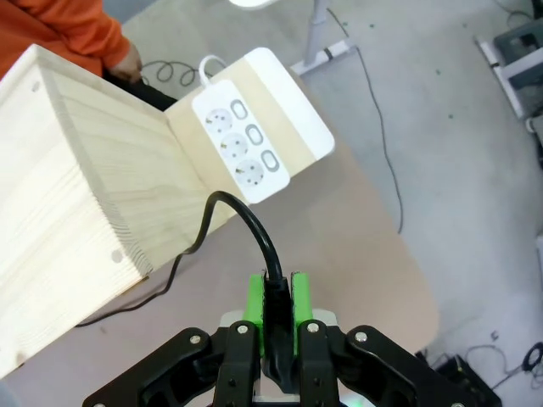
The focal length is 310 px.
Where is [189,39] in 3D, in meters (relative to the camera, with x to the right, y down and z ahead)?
(-0.431, -0.891, 1.394)

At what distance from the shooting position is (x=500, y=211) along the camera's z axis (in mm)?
1362

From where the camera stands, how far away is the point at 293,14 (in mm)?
1359

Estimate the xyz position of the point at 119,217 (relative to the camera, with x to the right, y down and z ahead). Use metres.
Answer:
(-0.098, 0.005, 0.180)

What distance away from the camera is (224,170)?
1.465 ft

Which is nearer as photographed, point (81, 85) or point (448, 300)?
point (81, 85)

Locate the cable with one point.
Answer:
(252, 221)

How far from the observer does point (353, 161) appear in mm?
491

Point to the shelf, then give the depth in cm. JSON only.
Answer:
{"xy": [76, 220], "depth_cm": 16.6}

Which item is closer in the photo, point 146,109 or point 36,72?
point 36,72

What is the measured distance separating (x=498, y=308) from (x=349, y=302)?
155.6 centimetres

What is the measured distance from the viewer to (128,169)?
231mm

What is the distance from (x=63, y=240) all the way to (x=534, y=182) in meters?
2.071

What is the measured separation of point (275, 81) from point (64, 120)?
331mm

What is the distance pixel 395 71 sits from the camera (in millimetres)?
1349

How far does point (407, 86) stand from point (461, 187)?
1.931 ft

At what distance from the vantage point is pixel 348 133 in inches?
54.80

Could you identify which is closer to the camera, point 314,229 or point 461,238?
point 314,229

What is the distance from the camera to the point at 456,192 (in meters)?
1.373
